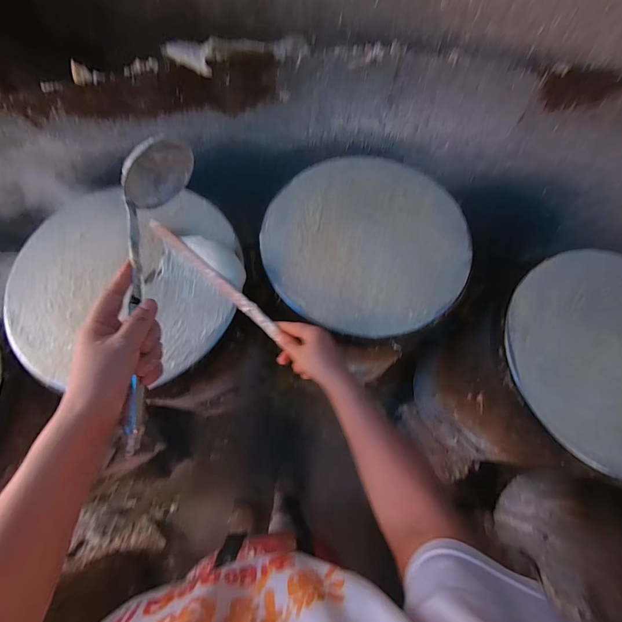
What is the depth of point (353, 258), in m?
0.563
